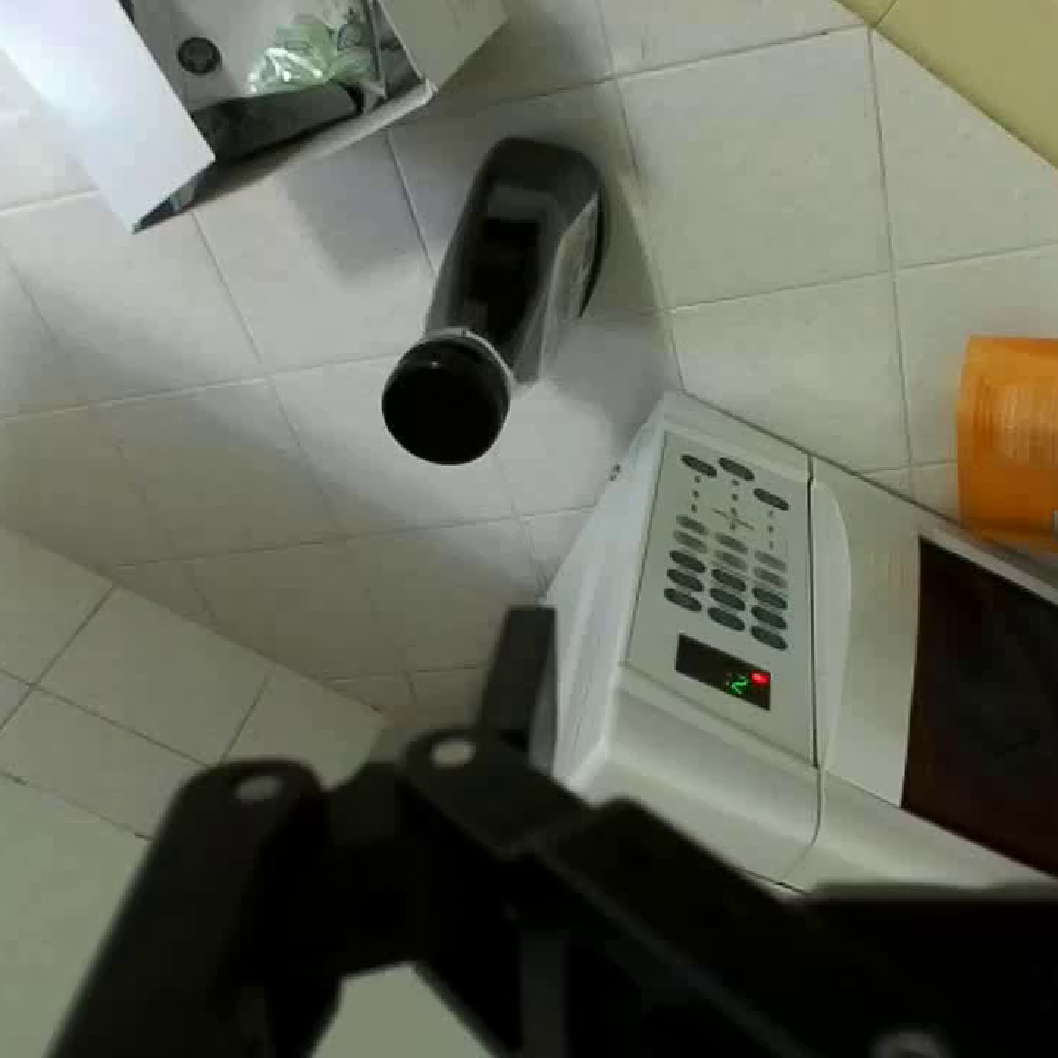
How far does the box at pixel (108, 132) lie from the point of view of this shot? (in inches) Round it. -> About 15 inches
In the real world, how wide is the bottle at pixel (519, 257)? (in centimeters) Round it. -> About 5 centimeters
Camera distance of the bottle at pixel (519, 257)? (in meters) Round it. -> About 0.41 meters
